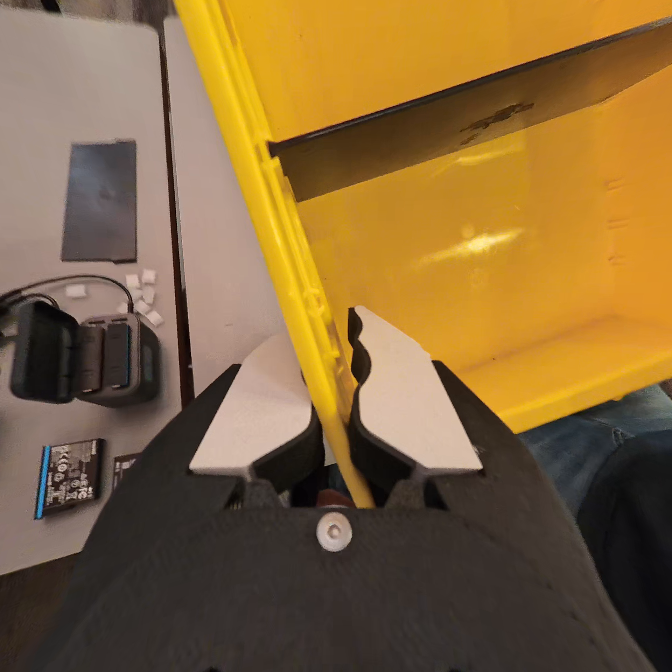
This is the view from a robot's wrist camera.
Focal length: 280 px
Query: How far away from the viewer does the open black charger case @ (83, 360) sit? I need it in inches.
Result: 9.3 inches.
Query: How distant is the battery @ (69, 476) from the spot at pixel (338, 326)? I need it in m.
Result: 0.270 meters.
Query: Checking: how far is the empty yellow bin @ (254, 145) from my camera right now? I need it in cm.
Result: 6.9 centimeters.
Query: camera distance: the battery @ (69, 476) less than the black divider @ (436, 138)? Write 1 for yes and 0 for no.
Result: 0
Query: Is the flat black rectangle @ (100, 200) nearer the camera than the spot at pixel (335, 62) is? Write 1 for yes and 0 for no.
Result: 0
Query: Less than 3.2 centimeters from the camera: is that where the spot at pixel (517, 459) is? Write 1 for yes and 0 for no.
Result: 0
